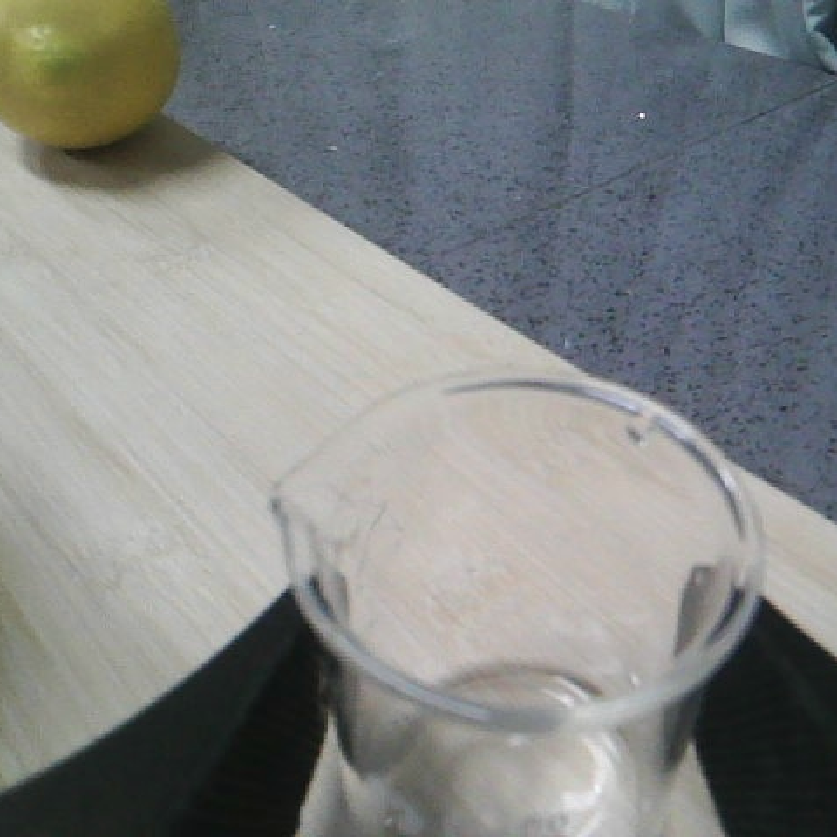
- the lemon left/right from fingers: 0.13 m left
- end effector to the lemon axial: 0.17 m
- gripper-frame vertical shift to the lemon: 0.07 m up
